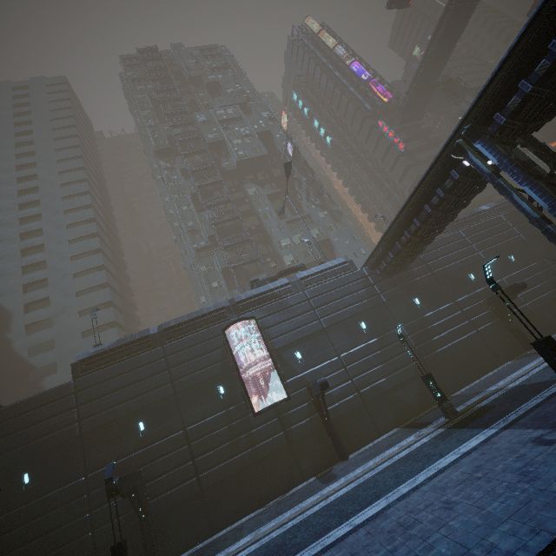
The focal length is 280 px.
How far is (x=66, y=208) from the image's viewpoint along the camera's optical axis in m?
43.1

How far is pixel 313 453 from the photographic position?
18438 mm

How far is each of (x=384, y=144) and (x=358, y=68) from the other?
73.3 ft

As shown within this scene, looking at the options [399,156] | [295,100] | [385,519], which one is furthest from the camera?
[295,100]

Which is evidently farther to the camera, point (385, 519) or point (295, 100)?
point (295, 100)

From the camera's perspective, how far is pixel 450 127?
64562 millimetres

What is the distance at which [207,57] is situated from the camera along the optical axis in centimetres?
6875

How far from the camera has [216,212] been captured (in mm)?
45250

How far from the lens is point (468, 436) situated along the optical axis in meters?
12.0

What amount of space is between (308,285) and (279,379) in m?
8.53

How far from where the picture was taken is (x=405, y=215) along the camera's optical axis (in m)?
19.4

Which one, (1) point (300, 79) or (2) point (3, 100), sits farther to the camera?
(1) point (300, 79)

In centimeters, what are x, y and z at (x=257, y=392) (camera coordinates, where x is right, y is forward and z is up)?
(-146, 1992, -819)

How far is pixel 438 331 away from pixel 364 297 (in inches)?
256

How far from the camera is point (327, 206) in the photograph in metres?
47.8

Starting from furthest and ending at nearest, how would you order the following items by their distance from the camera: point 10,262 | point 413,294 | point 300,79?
point 300,79, point 10,262, point 413,294

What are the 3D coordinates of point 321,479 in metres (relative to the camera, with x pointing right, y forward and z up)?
(2.55, 16.50, -11.94)

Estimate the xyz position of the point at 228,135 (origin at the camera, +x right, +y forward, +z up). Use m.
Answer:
(-8.83, 50.00, 25.55)

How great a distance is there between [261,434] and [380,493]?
30.8ft

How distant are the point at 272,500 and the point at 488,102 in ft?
79.1

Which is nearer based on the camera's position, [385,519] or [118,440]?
[385,519]

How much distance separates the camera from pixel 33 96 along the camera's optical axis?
181 feet

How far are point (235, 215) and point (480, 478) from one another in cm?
3915
